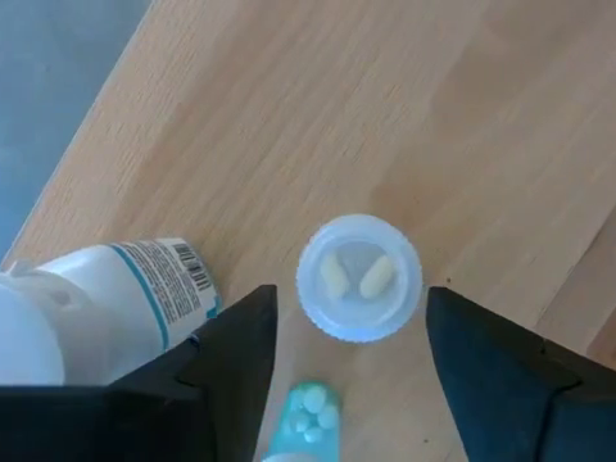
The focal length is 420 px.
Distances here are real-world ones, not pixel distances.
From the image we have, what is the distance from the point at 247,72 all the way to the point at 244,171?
0.127ft

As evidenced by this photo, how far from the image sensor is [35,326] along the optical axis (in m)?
0.09

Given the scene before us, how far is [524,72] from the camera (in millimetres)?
153

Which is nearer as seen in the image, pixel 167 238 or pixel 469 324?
pixel 469 324

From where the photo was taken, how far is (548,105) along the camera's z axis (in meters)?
0.15

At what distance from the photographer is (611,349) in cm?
29.0

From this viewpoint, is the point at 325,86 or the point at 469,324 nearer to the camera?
the point at 469,324

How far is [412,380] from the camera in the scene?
161 millimetres

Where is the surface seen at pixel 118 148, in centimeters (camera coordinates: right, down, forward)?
(-7.7, -3.4, 17.2)

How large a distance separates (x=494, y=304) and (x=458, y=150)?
0.06m

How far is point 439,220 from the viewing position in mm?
158

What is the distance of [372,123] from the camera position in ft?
0.52

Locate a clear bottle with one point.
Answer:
(359, 277)

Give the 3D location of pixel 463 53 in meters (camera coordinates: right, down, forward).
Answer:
(0.059, -0.067, 0.155)

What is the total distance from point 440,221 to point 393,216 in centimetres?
1.8

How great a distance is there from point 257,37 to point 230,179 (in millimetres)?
56

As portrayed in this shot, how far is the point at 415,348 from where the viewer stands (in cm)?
16.1
